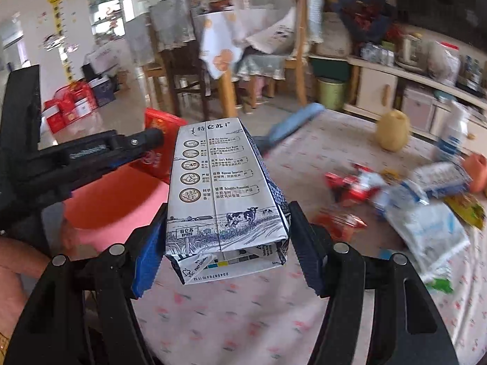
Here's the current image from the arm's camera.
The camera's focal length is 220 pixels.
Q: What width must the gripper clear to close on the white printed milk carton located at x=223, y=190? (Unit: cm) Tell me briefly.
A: Looks like 5.7 cm.
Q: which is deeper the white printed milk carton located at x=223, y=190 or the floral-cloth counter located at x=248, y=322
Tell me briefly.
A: The floral-cloth counter is further.
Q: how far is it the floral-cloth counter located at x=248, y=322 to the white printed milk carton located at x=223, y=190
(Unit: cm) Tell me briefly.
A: 15.5 cm
